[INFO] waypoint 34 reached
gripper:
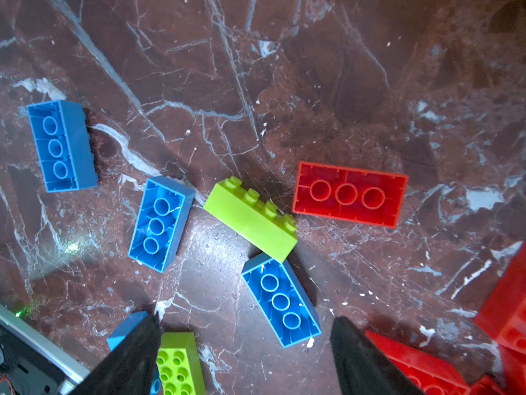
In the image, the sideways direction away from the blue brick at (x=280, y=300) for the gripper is left.
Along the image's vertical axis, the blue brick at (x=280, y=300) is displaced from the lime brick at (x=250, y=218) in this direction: down.
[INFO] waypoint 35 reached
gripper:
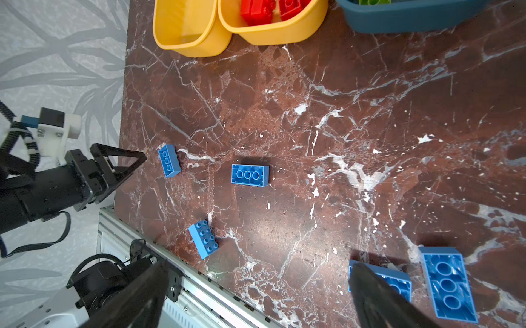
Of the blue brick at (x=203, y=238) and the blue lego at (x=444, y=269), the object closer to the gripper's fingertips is the blue lego.
